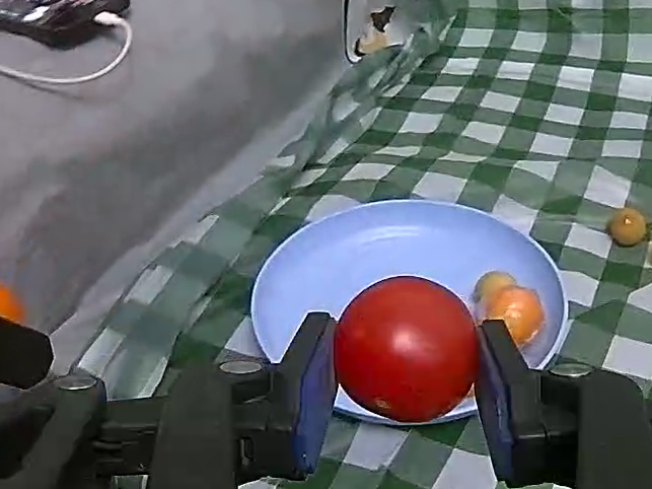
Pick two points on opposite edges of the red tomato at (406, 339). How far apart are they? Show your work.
Actual size ≈ 2.7 cm
Edges: (406, 277), (406, 423)
Size in pixels = 423 - 277 = 146 px
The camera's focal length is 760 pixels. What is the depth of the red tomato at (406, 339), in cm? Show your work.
Distance = focal length * actual size / size in pixels = 760 * 2.7 / 146 = 14.1 cm
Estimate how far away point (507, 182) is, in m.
0.586
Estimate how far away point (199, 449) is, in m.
0.075
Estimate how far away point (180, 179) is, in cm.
57.8
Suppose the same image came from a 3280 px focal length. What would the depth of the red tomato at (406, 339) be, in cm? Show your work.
Distance = focal length * actual size / size in pixels = 3280 * 2.7 / 146 = 60.7 cm
